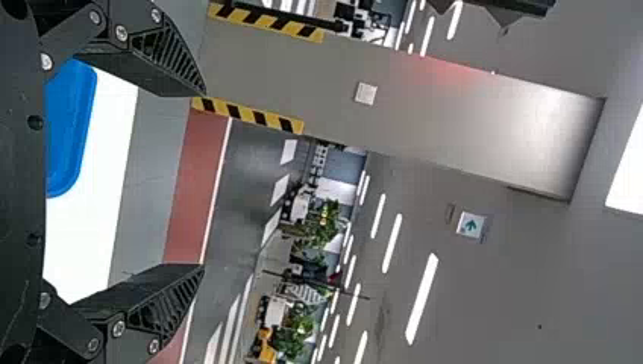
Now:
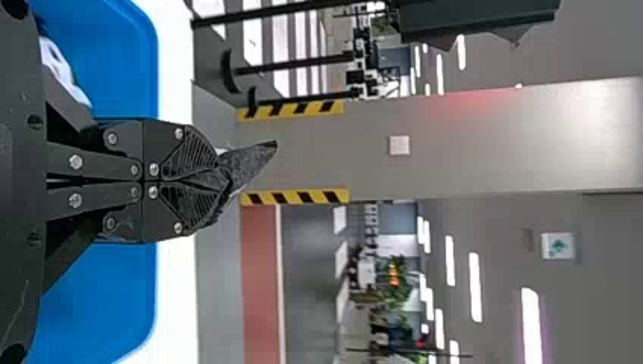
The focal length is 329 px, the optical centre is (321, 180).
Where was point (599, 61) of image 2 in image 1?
[566, 72]
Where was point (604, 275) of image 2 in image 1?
[496, 256]
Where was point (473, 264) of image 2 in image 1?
[397, 224]
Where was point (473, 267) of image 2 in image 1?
[396, 227]
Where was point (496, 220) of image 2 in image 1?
[429, 191]
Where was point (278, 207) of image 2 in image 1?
[230, 120]
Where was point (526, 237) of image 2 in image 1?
[449, 212]
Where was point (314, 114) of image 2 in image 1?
[291, 35]
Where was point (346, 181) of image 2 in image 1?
[305, 113]
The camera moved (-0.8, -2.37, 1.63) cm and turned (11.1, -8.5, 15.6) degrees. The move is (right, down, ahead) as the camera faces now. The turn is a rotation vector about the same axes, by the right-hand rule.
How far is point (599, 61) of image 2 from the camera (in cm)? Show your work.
Match in image 1: (566, 72)
Lens distortion: small
With the camera's turn undone = (566, 72) rotated by (-11.1, 8.5, -15.6) degrees = (597, 59)
Disparity in x = 597 - 599 = -2 px, too small to triangulate
Depth by eye ~ 245.4 cm
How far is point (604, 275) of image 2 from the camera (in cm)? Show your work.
Match in image 1: (496, 256)
Lens distortion: small
With the camera's turn undone = (496, 256) rotated by (-11.1, 8.5, -15.6) degrees = (603, 271)
Disparity in y = 271 - 275 = -4 px, too small to triangulate
Depth by eye ~ 251.0 cm
